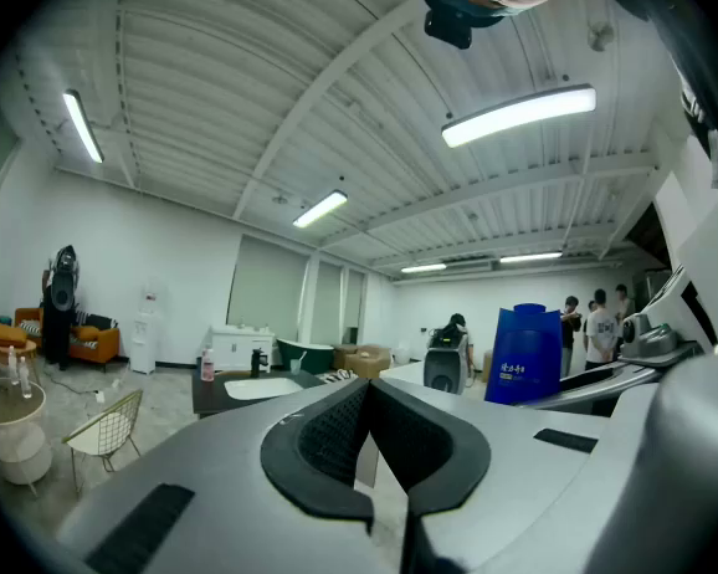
From the camera's viewpoint, the closer of point column 340, row 194 and point column 333, row 290 is point column 340, row 194.
From the camera's viewpoint, the closer of point column 502, row 159 and point column 456, row 281 is point column 502, row 159.
From the camera's viewpoint, the closer of point column 365, row 301 and point column 249, row 321 is point column 249, row 321.
Point column 327, row 216 and point column 249, row 321 sit about 2.4m from each other.
